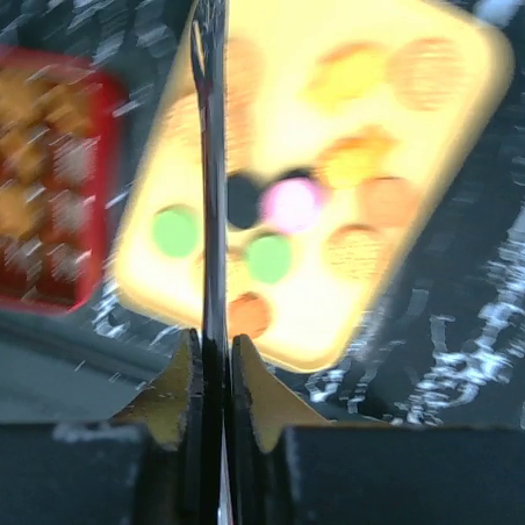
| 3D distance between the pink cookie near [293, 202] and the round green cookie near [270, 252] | 4.7 centimetres |
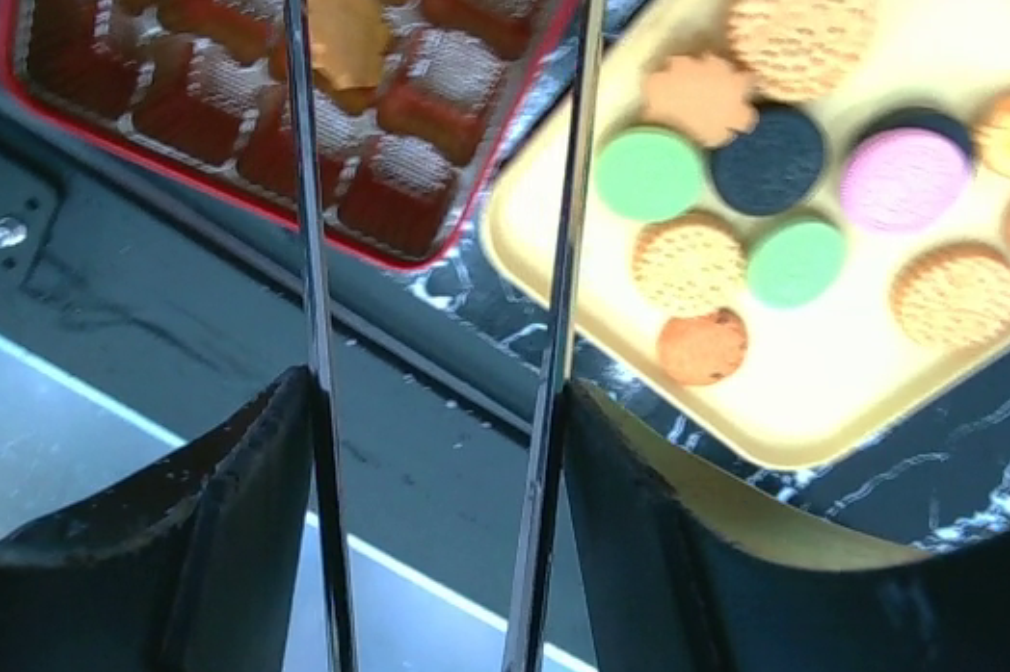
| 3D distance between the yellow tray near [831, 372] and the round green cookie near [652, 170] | 14.0 centimetres |
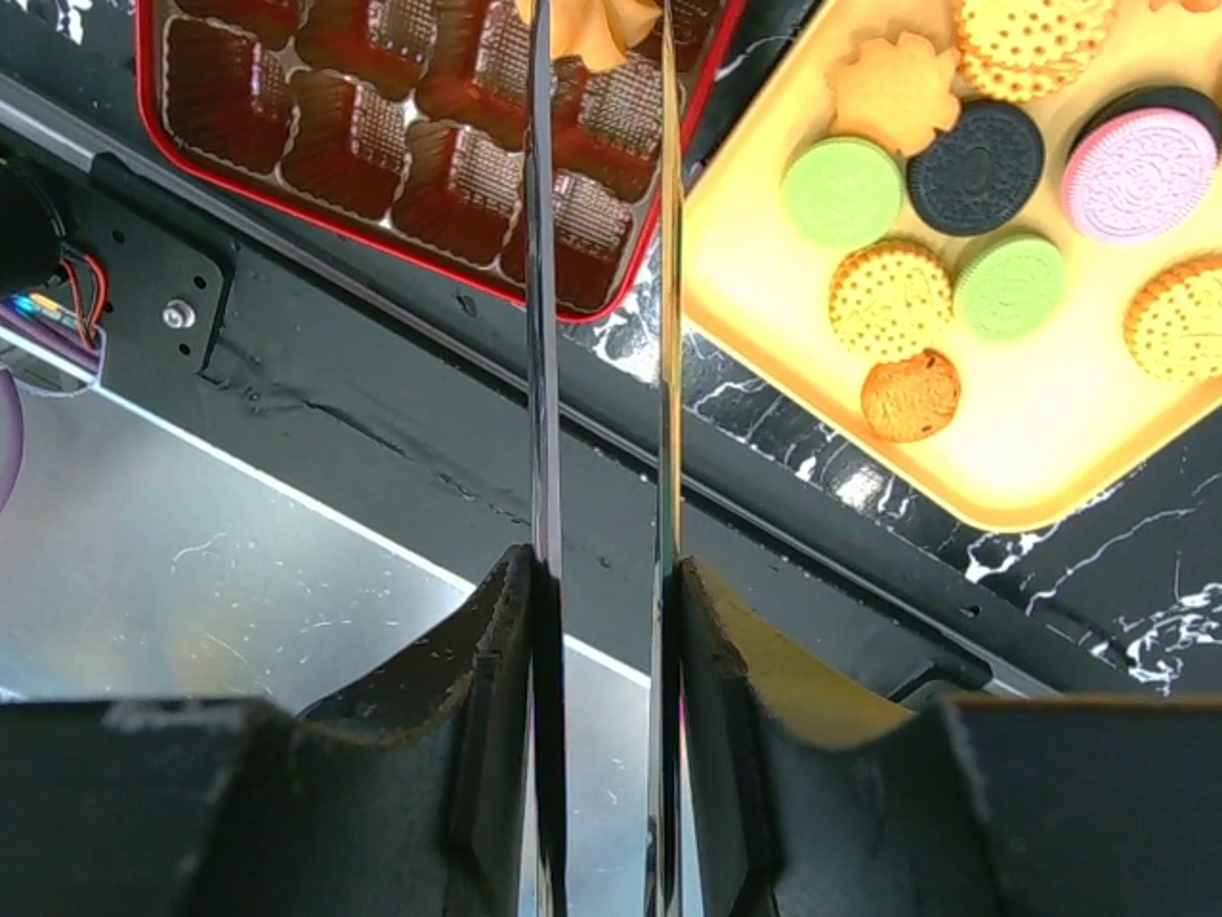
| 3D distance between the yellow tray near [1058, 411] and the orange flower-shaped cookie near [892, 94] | 15.5 centimetres |
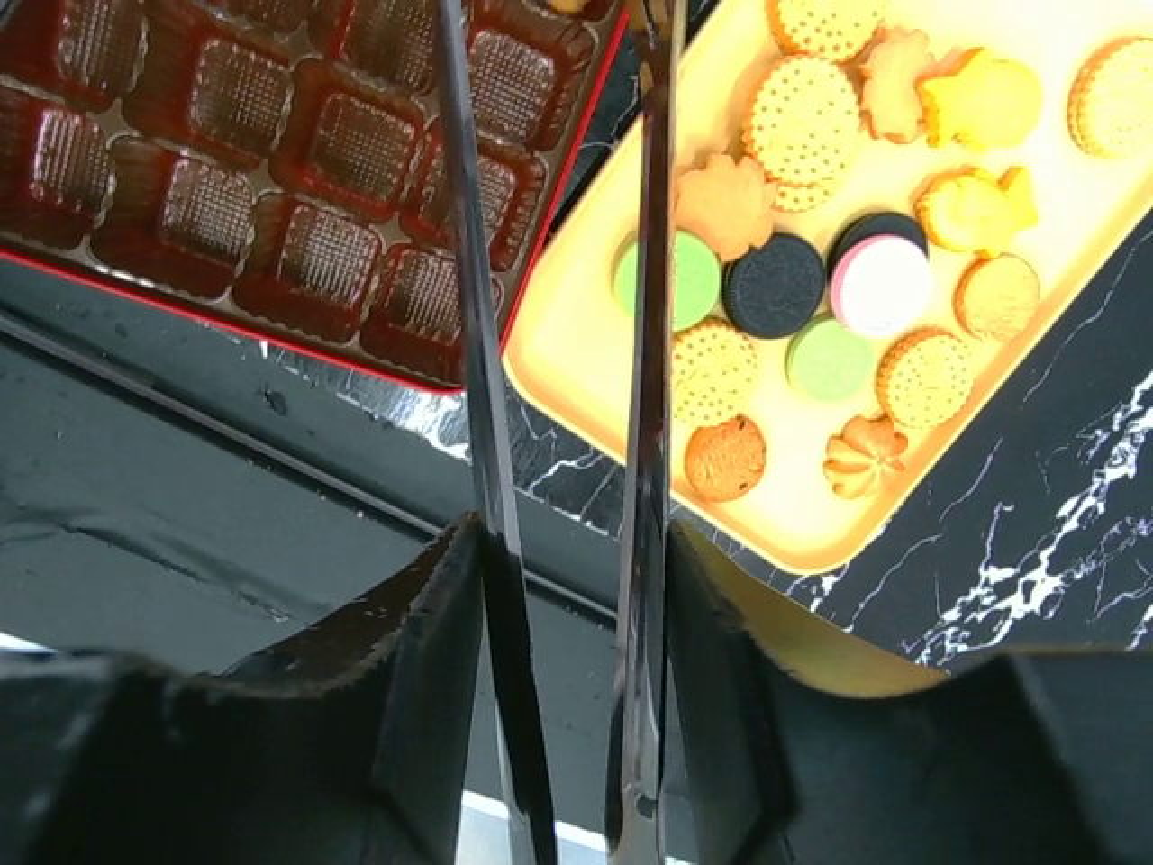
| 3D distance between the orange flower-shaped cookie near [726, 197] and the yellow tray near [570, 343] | 8.8 centimetres |
